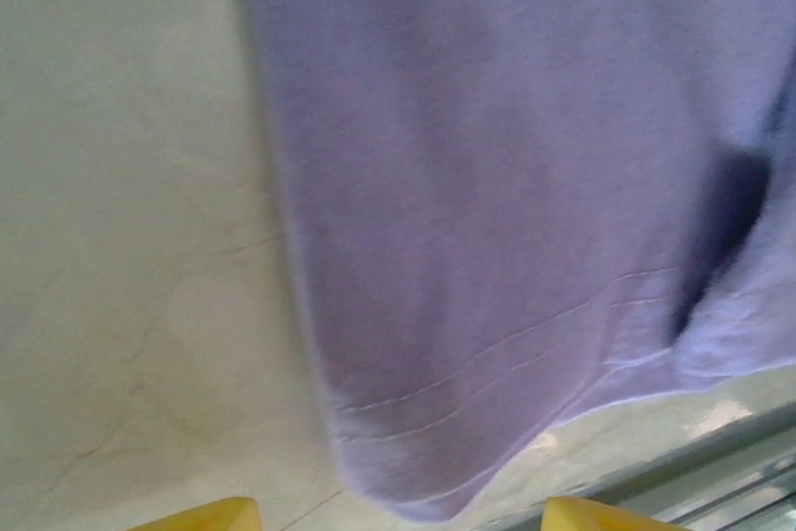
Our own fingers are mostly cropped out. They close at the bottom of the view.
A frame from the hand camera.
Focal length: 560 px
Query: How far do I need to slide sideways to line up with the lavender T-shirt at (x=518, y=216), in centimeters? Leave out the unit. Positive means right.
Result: 2.1
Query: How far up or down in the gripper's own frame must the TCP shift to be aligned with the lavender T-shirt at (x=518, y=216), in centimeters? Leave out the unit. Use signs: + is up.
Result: 4.5
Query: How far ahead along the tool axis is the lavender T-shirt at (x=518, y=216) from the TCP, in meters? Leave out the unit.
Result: 0.027
